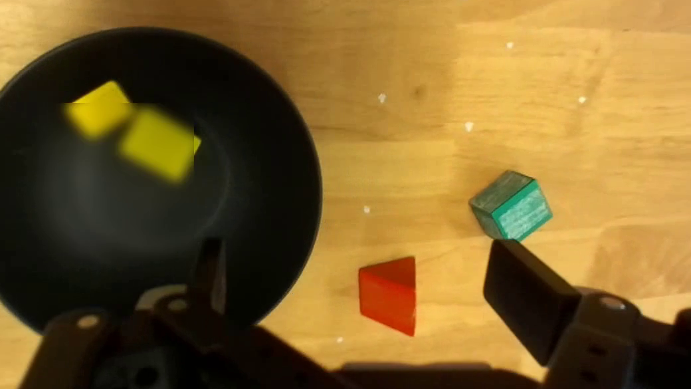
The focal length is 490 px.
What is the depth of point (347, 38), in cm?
30.1
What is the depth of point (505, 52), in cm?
33.3
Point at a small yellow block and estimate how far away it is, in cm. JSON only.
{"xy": [98, 111], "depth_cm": 26.5}
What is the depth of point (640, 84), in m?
0.37
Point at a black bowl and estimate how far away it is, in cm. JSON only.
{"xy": [86, 232], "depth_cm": 29.0}
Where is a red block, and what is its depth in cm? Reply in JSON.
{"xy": [387, 278], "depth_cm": 35.3}
